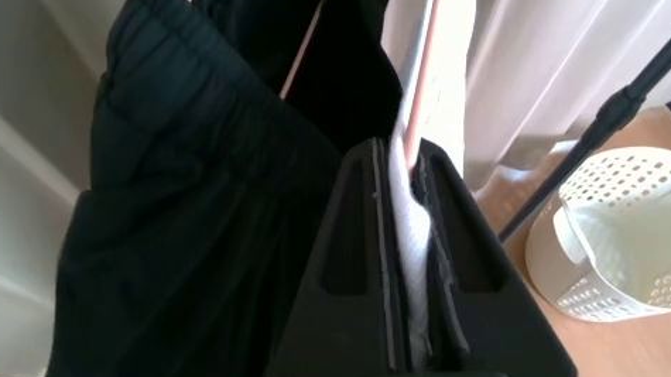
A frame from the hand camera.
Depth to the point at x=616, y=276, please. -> Depth: 1145 millimetres.
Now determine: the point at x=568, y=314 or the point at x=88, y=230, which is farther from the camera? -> The point at x=568, y=314, I'd say.
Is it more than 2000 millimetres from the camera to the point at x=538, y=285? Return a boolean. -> false
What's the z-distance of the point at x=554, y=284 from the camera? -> Estimated at 1052 millimetres.
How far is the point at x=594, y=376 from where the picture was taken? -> Looks like 1081 millimetres.
